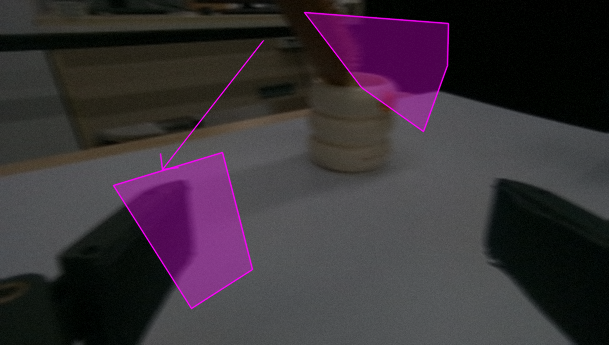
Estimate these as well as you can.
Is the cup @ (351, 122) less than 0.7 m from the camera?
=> yep
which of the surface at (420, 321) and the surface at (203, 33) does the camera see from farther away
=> surface at (203, 33)
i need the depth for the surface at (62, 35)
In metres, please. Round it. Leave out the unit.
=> 0.86
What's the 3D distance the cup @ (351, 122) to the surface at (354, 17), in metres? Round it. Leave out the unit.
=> 1.56
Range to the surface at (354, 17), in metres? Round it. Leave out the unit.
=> 1.68
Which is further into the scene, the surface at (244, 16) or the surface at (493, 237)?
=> surface at (244, 16)
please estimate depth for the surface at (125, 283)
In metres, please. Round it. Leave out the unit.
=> 0.06
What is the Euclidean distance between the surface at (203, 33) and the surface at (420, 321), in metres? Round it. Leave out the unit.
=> 1.11
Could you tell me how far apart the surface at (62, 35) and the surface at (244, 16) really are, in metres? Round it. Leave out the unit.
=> 0.78
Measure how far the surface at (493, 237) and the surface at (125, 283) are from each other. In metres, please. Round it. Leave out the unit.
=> 0.09
